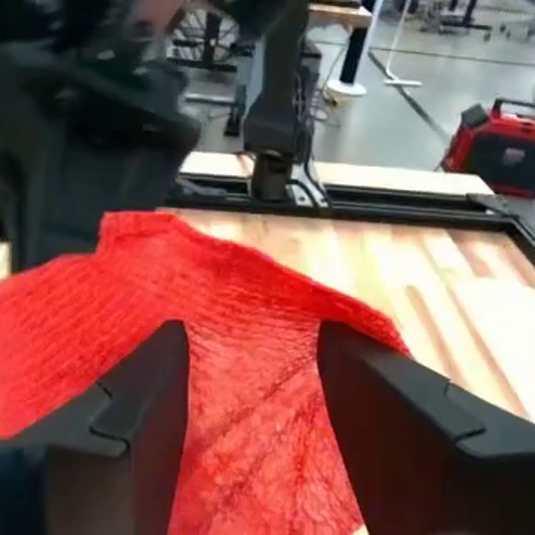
The red cloth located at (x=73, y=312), left or right of the fingertips, and how much? -> left: 4.5 cm
Measured only along the gripper's pointing direction, how far away from the fingertips is the red cloth? -> around 1.1 cm
